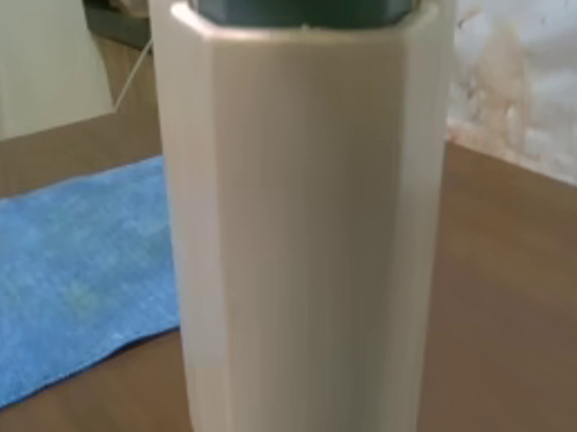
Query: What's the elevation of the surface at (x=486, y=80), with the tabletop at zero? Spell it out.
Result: six centimetres
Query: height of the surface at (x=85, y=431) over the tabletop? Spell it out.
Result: zero centimetres
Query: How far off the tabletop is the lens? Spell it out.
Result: twenty-six centimetres
